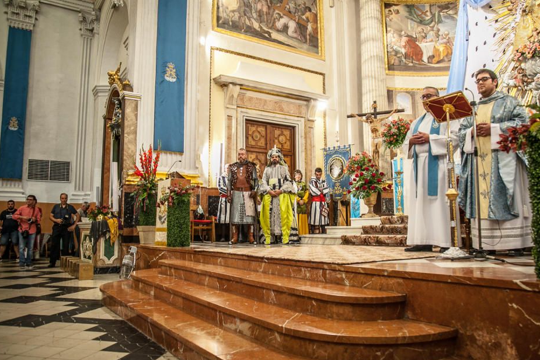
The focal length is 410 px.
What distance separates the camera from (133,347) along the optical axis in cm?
316

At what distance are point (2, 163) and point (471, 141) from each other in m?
12.9

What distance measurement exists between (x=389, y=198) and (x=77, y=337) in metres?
7.96

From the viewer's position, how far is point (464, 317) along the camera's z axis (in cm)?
220

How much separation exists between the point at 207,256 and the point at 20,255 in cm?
625

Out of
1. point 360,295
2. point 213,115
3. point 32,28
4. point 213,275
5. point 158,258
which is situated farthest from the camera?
point 32,28

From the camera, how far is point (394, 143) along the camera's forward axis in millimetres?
7533

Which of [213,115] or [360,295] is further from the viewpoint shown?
[213,115]

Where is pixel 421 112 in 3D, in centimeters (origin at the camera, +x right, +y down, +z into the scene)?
(524, -232, 1401)

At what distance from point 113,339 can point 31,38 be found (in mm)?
12904

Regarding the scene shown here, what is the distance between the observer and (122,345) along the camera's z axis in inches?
127

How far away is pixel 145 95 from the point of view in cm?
973

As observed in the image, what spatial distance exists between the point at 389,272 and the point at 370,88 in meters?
11.2

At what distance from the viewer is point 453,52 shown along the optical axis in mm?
9194

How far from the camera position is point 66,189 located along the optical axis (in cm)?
1325

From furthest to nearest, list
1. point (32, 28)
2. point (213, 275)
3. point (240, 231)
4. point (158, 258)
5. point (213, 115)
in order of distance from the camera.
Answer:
point (32, 28) → point (213, 115) → point (240, 231) → point (158, 258) → point (213, 275)

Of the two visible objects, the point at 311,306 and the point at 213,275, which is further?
the point at 213,275

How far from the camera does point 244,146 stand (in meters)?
11.4

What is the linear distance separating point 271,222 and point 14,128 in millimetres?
9656

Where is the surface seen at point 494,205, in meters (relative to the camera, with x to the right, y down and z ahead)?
(2.12, 0.24, 3.83)

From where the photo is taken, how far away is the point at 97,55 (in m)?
13.9

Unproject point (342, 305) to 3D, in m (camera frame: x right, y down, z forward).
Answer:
(0.45, 0.78, 2.54)

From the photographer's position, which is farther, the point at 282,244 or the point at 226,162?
the point at 226,162
